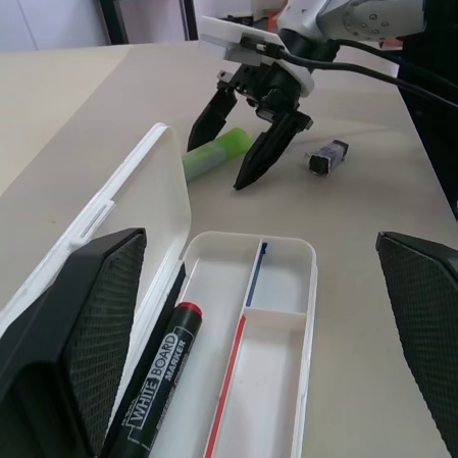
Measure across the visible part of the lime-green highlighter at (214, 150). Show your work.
Real size ~ 2.1 cm
Opposite edges: (210, 141), (221, 163)
Size in pixels = sqrt((221 - 210)**2 + (163 - 141)**2) = 25 px
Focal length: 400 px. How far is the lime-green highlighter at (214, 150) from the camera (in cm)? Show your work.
Distance = focal length * real size / size in pixels = 400 * 2.1 / 25 = 33.6 cm
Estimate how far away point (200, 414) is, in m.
0.18
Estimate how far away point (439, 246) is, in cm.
8.3
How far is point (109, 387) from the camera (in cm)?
7.5
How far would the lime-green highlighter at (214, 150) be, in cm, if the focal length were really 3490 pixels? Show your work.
Distance = focal length * real size / size in pixels = 3490 * 2.1 / 25 = 293.2 cm
